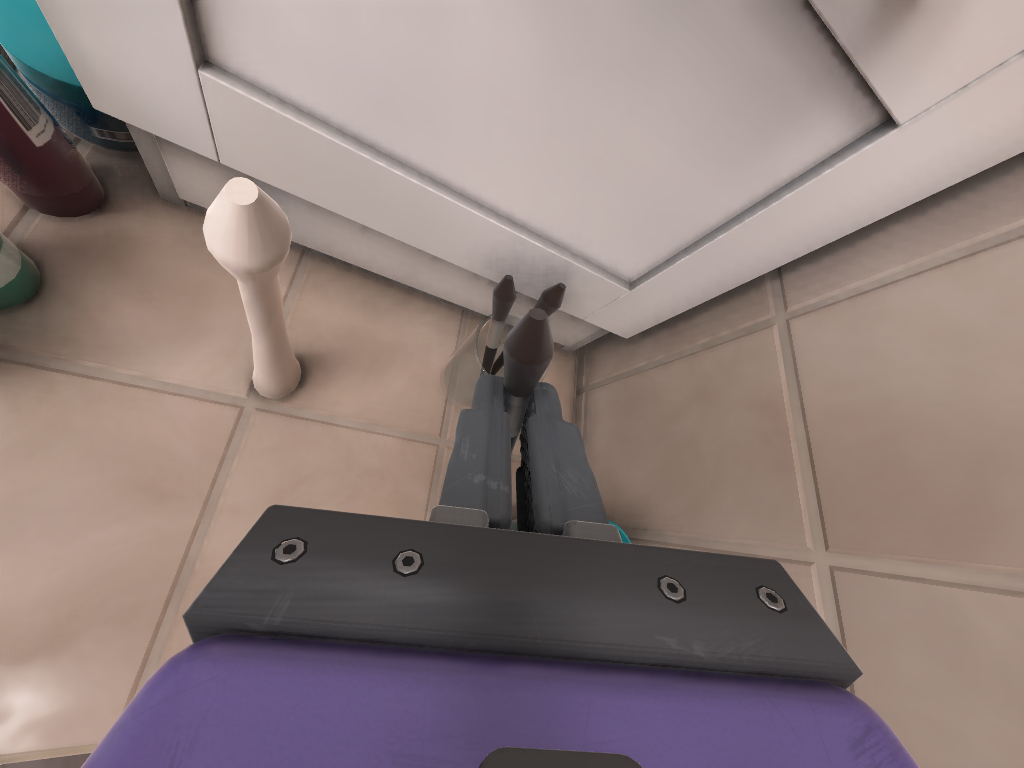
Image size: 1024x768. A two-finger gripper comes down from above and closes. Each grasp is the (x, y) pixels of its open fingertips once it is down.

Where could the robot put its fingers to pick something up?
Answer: [[199, 281], [307, 236]]

